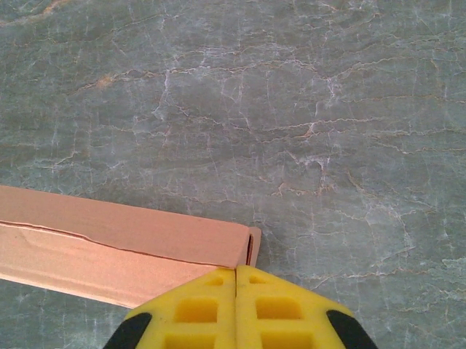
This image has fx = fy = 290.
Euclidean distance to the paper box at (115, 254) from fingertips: 6.0 cm
